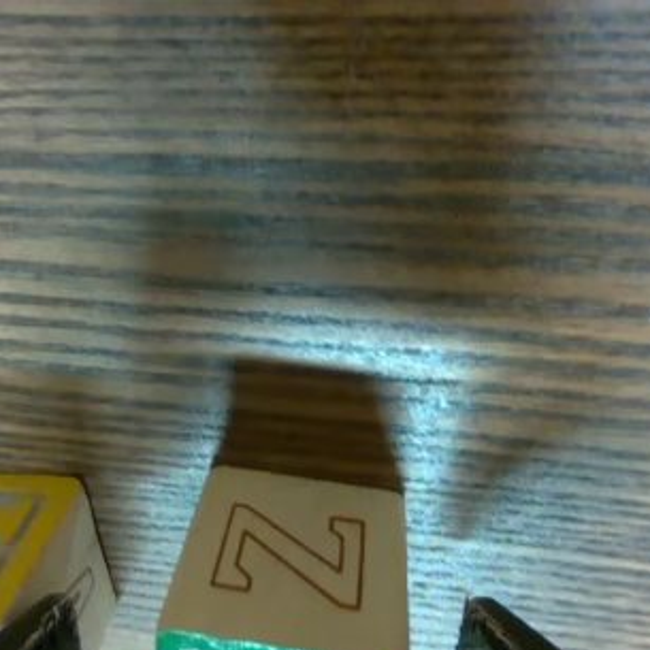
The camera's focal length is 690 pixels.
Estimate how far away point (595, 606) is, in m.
0.109
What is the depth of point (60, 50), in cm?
7.7
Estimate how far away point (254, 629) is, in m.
0.081
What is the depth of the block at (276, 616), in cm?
8.2
